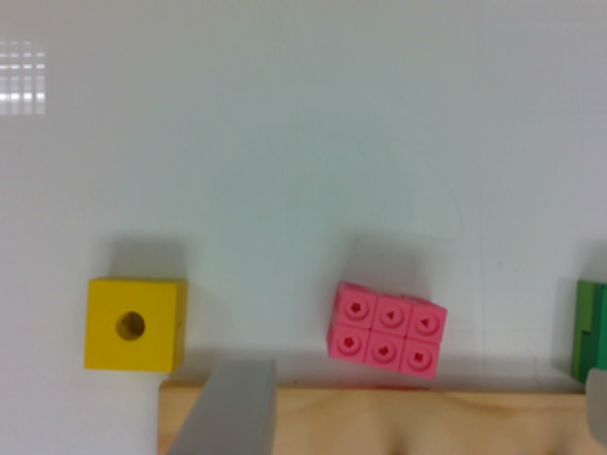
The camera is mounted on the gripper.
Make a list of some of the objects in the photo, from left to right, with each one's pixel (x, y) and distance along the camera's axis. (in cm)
1. yellow cube block: [139, 325]; 35.0 cm
2. wooden plank: [310, 421]; 33.8 cm
3. pink block: [348, 344]; 32.5 cm
4. pink block: [353, 304]; 32.3 cm
5. pink block: [384, 349]; 32.4 cm
6. pink block: [391, 315]; 32.0 cm
7. pink block: [420, 359]; 32.4 cm
8. pink block: [427, 321]; 32.1 cm
9. green block: [585, 289]; 34.9 cm

